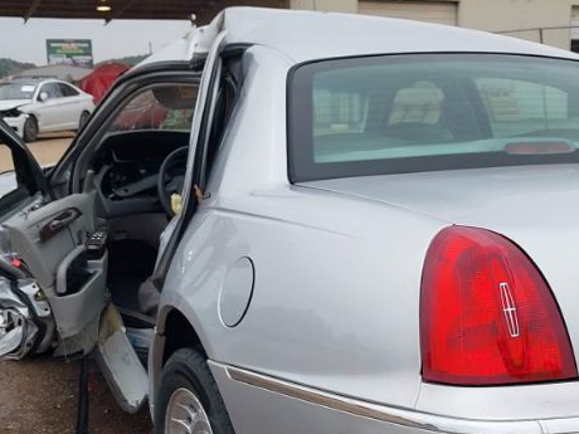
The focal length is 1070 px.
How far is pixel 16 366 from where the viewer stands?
6.11 m

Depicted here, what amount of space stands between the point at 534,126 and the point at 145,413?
98.0 inches

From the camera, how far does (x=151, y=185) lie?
5817 millimetres

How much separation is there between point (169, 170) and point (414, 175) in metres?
2.68

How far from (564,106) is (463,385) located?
62.8 inches

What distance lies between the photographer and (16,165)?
18.6ft

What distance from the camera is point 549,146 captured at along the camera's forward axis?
324 cm

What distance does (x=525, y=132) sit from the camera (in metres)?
3.35

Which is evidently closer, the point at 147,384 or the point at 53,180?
the point at 147,384

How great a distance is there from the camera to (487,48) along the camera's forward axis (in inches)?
147

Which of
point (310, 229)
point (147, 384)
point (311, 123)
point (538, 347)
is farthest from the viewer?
point (147, 384)

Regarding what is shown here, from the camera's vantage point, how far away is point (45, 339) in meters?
4.30

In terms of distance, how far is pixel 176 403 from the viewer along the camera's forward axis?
136 inches

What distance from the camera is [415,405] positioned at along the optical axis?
2211 mm

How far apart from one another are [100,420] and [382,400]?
9.78 feet

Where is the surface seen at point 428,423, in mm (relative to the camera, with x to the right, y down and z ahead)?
(285, 425, 2170)

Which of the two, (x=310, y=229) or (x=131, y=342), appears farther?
(x=131, y=342)

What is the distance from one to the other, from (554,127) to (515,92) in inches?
7.4

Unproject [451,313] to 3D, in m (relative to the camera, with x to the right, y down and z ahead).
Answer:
(0.34, 0.20, 2.24)

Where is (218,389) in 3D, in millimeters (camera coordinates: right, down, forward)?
(-198, 480, 2994)

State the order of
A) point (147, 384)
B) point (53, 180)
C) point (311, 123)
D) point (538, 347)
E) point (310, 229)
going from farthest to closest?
1. point (53, 180)
2. point (147, 384)
3. point (311, 123)
4. point (310, 229)
5. point (538, 347)

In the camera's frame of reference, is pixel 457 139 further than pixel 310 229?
Yes

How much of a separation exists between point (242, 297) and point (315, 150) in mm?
521
